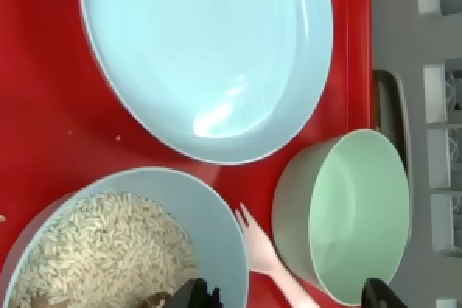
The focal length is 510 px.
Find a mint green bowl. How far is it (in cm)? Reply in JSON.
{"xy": [343, 192], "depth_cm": 39.6}
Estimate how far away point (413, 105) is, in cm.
40.6
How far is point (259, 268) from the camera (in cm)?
32.4
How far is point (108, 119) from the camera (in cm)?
25.9
